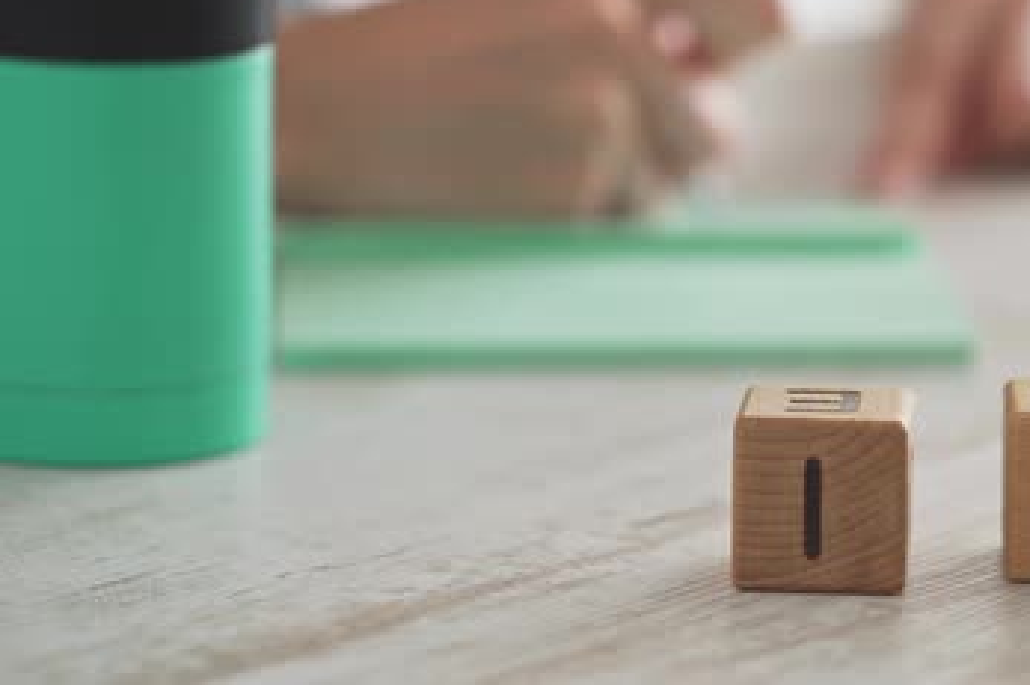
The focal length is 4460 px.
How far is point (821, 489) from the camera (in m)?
0.795
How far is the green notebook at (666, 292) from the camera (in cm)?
99.4
